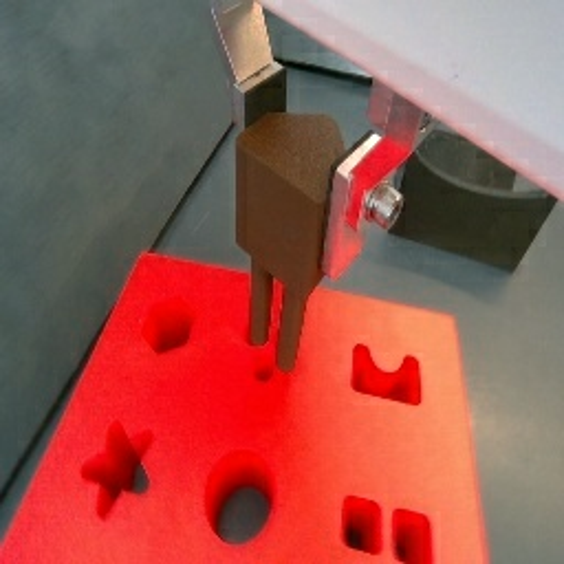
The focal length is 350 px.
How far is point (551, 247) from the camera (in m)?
0.341
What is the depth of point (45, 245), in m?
0.259
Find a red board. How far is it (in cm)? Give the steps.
Location: (355, 461)
Opposite edges: (67, 409), (465, 409)
Size in pixels = 465 - 67 = 398 px
Physical size ≈ 23.4 cm
Distance from the camera = focal length * physical size / size in pixels = 350 * 23.4 / 398 = 20.6 cm
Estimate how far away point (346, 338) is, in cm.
22.7
